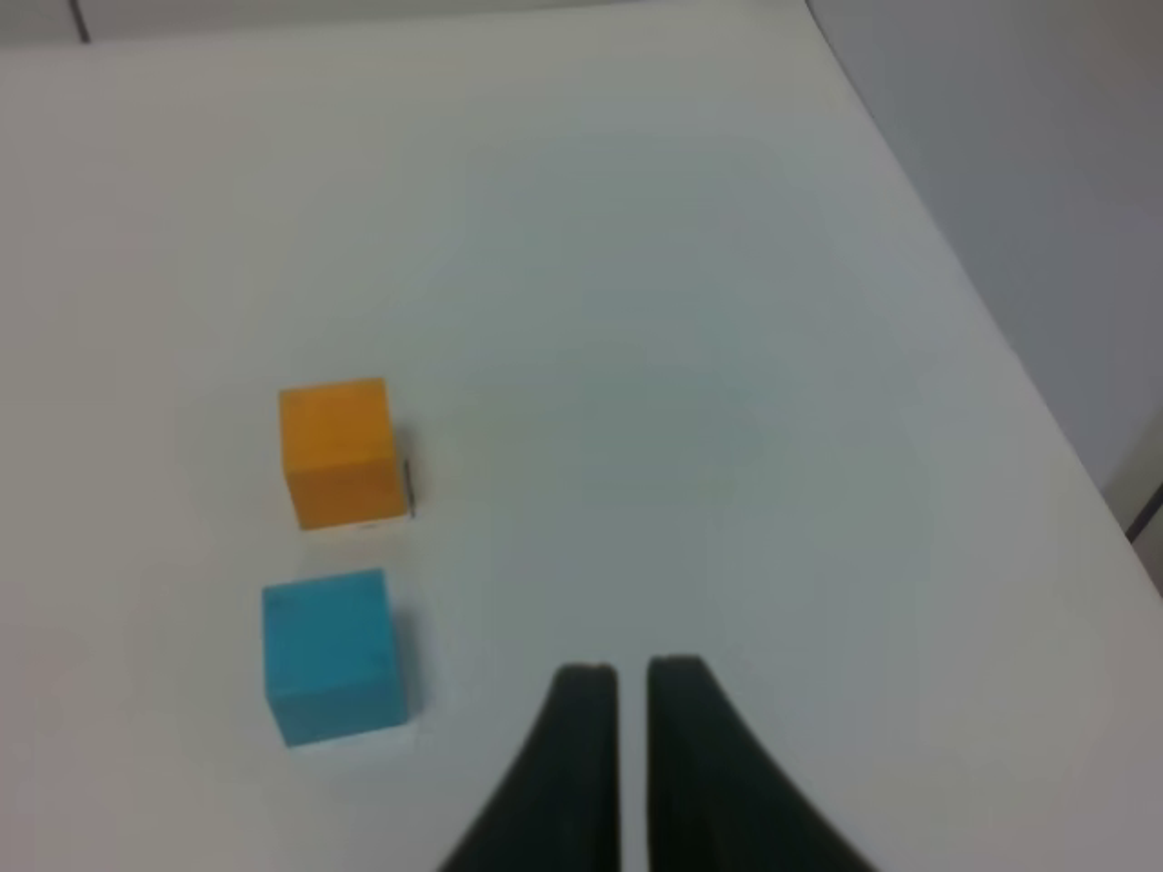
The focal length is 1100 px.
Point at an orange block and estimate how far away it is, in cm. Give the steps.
Pixel: (340, 467)
Edge pixels: (329, 383), (350, 521)
Span in the image = sqrt((350 - 329)^2 + (521 - 383)^2) = 140 px
True span ≈ 5.5 cm
Distance from the camera = focal length * true span / span in the image = 1100 * 5.5 / 140 = 43.2 cm
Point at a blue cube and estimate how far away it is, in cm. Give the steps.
Pixel: (329, 640)
Edge pixels: (315, 580), (342, 734)
Span in the image = sqrt((342 - 315)^2 + (734 - 580)^2) = 156 px
True span ≈ 5.3 cm
Distance from the camera = focal length * true span / span in the image = 1100 * 5.3 / 156 = 37.4 cm
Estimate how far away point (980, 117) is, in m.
0.517
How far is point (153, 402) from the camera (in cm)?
47.7
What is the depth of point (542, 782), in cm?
9.1
